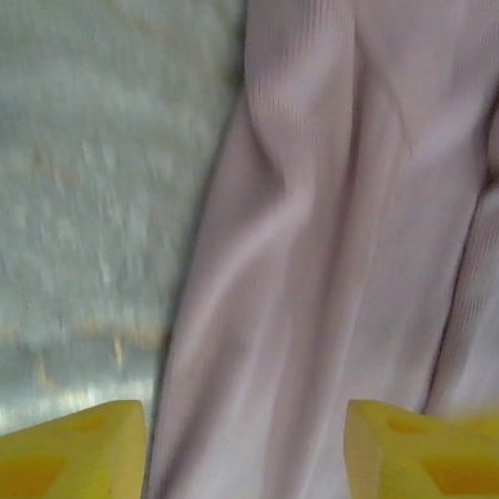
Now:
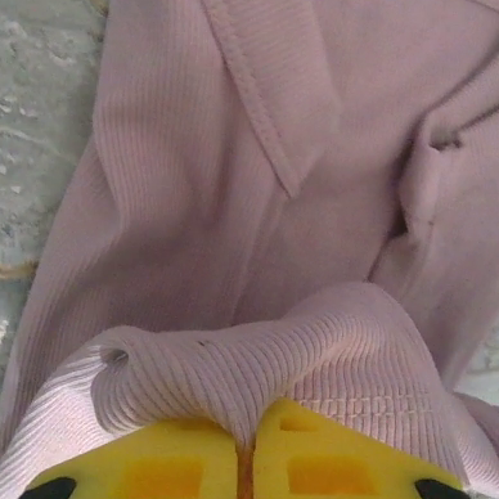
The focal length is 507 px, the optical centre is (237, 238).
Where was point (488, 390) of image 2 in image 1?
out of view
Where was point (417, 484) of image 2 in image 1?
on the gripper
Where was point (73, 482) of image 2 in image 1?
on the gripper
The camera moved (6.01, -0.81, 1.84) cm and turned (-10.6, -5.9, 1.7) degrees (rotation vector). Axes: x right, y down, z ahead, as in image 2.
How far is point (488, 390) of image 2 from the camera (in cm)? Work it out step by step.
Match in image 1: out of view, so can't triangulate
Estimated depth ≈ 27.1 cm
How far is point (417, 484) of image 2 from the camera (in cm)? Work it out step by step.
Match in image 1: it moves with the camera, so can't triangulate
Estimated depth ≈ 6.2 cm
